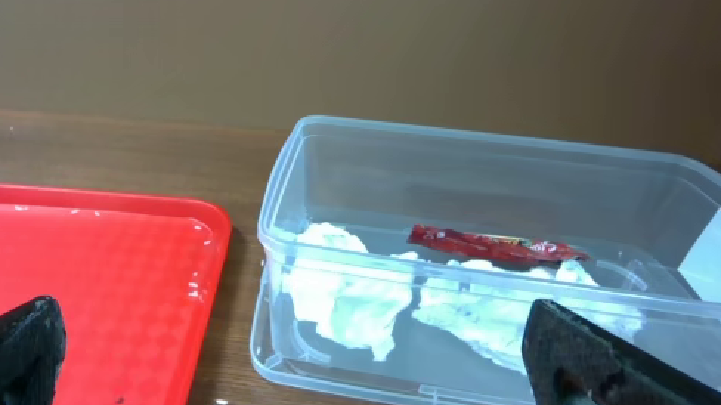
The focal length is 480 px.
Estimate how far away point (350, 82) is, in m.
0.599
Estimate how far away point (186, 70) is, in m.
0.611
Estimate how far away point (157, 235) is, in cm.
41.4
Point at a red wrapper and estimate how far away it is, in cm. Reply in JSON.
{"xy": [486, 247], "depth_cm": 38.4}
